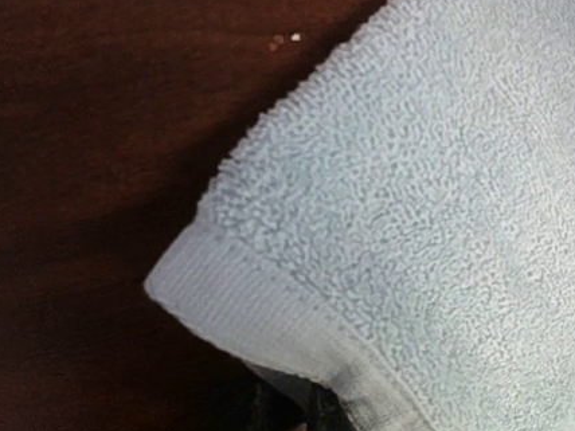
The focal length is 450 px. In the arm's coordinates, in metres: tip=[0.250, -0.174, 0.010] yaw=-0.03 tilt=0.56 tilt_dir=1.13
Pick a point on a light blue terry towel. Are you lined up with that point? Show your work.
Light blue terry towel: pixel (448, 236)
Going straight down, the gripper lands at: (287, 403)
Offset right in the picture ≈ 0.040 m
Offset up in the picture ≈ 0.038 m
Picture right, in the arm's axes = (cos(yaw), sin(yaw)) = (cos(-0.03), sin(-0.03)) = (1.000, -0.030)
Picture up, in the arm's axes = (-sin(yaw), cos(yaw)) = (0.030, 1.000)
Move = offset right × picture right + offset up × picture up = 0.040 × (1.000, -0.030) + 0.038 × (0.030, 1.000) = (0.041, 0.037) m
New position = tip + move = (0.250, -0.174) + (0.041, 0.037) = (0.291, -0.137) m
Length of the move = √(0.041² + 0.037²) = 0.055 m
Lined up (within 0.02 m)? 0.055 ≥ 0.02, so no
